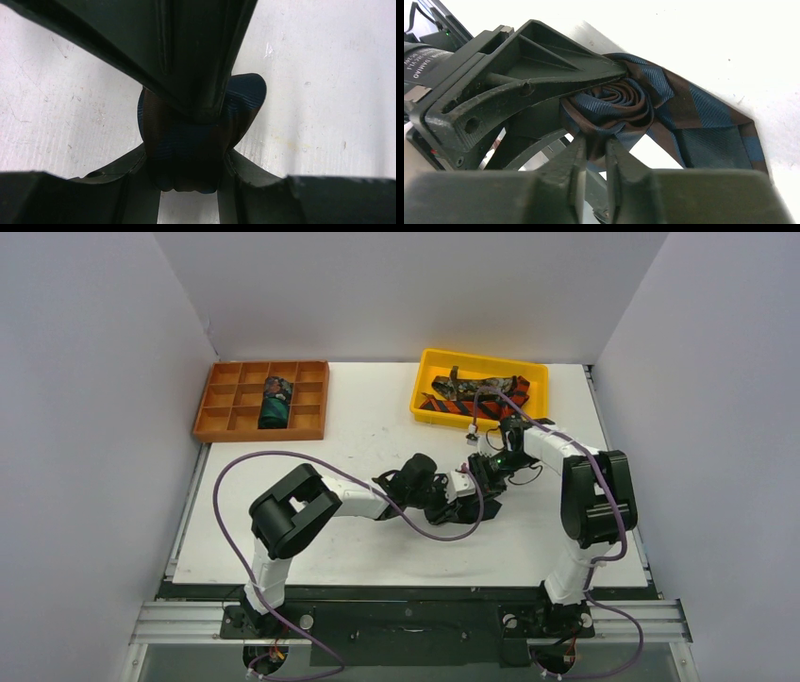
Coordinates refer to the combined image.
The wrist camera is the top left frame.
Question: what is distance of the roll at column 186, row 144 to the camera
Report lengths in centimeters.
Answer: About 9.9 cm

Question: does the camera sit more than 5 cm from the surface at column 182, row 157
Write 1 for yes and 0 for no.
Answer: 1

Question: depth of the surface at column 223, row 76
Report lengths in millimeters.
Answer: About 77 mm

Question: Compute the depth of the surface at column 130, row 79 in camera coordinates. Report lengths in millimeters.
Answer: About 159 mm

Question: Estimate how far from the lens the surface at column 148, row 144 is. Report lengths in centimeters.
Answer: About 10.0 cm

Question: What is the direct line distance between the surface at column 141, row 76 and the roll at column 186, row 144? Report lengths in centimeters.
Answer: About 4.4 cm

